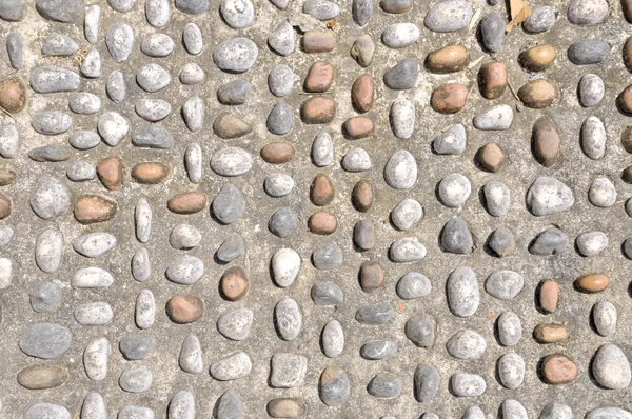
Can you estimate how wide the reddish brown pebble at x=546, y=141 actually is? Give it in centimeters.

About 2.9 cm.

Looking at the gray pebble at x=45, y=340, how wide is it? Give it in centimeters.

About 3.7 cm.

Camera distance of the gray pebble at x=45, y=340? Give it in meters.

About 1.005 m.

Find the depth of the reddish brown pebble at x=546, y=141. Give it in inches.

About 39.0 in.

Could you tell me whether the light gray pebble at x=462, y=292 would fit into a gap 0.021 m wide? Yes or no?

No.

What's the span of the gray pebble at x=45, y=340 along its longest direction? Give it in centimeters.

About 5.6 cm.

